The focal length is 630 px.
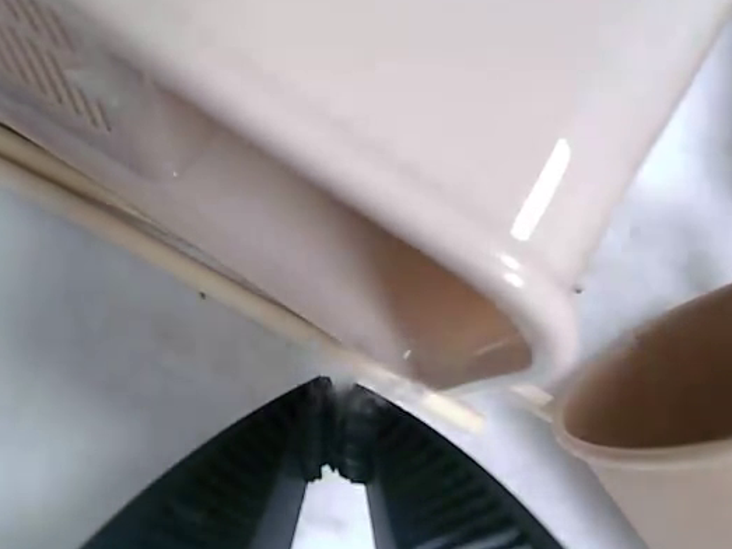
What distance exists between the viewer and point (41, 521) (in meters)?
0.144

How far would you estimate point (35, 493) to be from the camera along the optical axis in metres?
0.145

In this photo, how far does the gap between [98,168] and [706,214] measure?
0.573 feet

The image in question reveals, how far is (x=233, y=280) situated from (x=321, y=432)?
0.051m

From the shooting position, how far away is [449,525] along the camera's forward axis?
91mm

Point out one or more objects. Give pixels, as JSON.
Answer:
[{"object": "basket", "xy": [367, 126]}]

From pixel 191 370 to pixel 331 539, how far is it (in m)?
0.056

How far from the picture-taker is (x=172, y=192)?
16.0 cm

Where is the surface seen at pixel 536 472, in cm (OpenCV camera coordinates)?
(4.9, 5.7, 18.1)

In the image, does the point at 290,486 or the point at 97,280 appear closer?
the point at 290,486

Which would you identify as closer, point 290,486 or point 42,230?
point 290,486

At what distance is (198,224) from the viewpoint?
0.159 m

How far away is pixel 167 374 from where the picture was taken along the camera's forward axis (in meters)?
0.154

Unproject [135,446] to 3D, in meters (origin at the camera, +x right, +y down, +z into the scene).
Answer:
(-0.055, 0.041, 0.150)

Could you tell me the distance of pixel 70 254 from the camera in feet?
0.505

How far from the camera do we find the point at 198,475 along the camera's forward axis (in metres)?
0.100
